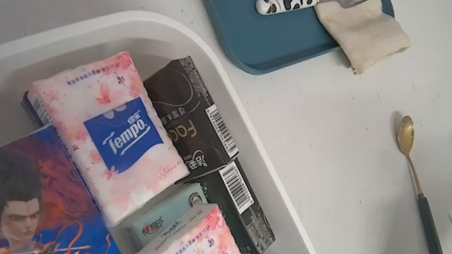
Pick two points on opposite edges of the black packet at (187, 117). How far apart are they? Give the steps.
True size ≈ 6.3 cm
Edges: (164, 66), (212, 170)
Apparent size = √((212 - 164)² + (170 - 66)²) = 115 px
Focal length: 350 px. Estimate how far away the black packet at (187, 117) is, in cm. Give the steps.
Depth = focal length × true size / apparent size = 350 × 6.3 / 115 = 19.2 cm
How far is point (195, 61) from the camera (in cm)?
23.1
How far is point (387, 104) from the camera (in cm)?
45.1
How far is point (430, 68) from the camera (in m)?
0.545
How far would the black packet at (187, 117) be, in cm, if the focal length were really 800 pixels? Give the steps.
Depth = focal length × true size / apparent size = 800 × 6.3 / 115 = 43.8 cm
